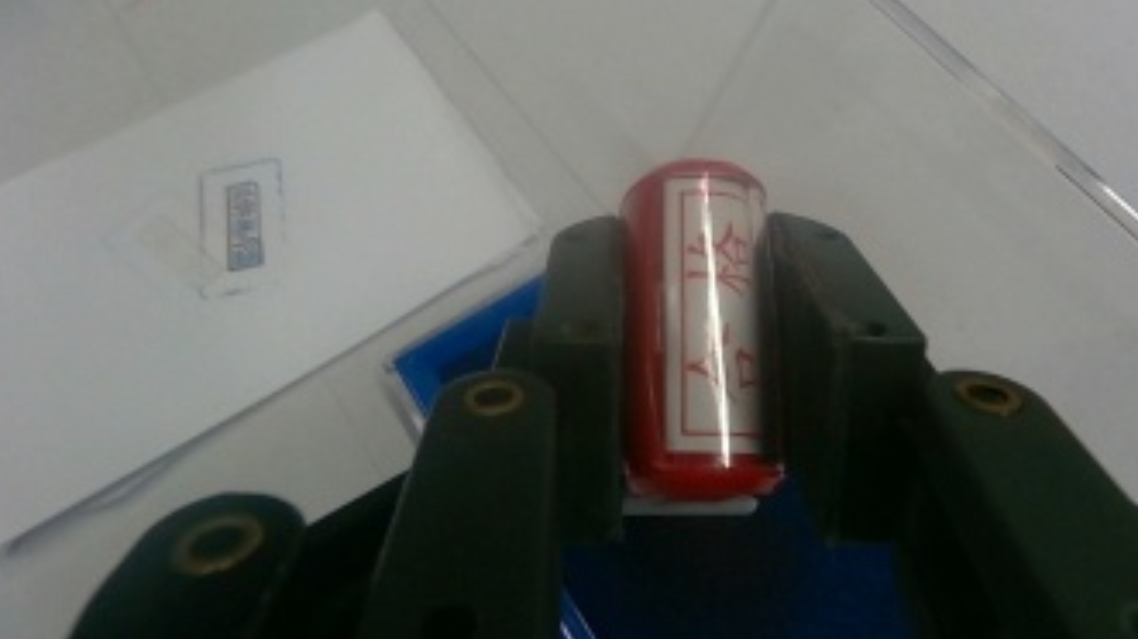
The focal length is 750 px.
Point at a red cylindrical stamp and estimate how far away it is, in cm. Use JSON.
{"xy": [692, 211], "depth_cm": 9.7}
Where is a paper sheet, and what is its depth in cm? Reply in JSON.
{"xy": [146, 283], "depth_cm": 20.7}
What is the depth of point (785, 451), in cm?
8.7
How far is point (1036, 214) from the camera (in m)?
0.23
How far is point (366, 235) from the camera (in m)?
0.22
